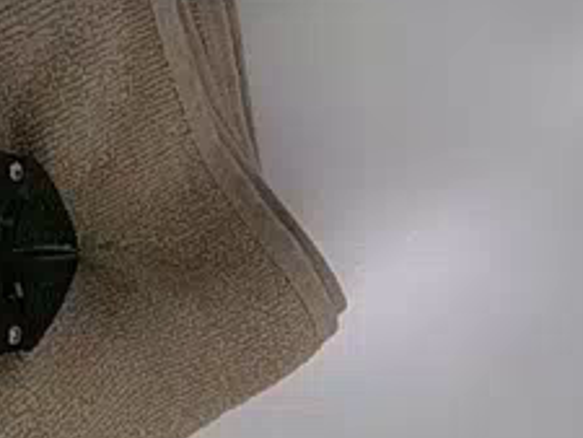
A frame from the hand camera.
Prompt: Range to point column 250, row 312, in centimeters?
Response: 20.9

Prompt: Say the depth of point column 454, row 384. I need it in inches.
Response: 13.3

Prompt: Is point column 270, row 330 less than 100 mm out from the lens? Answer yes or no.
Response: No

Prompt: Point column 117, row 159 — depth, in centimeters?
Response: 20.1

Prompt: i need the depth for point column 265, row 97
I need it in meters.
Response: 0.241

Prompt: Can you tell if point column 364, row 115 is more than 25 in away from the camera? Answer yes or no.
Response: No

